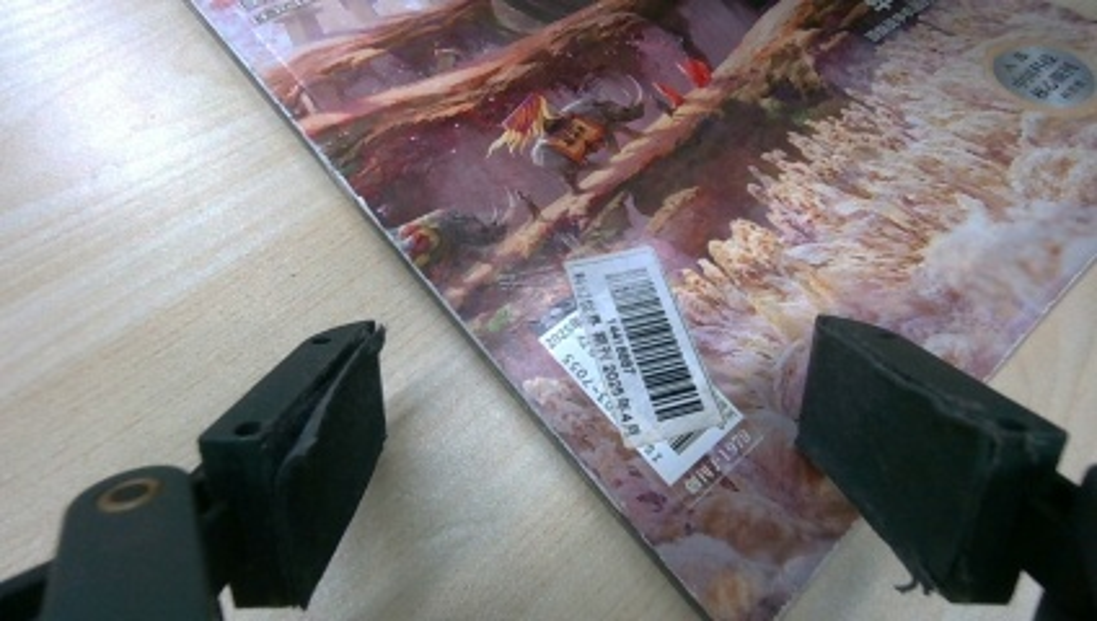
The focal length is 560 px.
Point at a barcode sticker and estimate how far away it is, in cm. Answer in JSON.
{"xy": [661, 402], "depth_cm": 10.2}
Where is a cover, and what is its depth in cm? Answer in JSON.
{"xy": [821, 153], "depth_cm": 13.3}
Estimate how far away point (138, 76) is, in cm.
14.8
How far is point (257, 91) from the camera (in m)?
0.146
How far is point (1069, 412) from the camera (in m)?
0.110
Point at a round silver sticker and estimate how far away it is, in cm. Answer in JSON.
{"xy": [1046, 73], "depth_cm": 15.0}
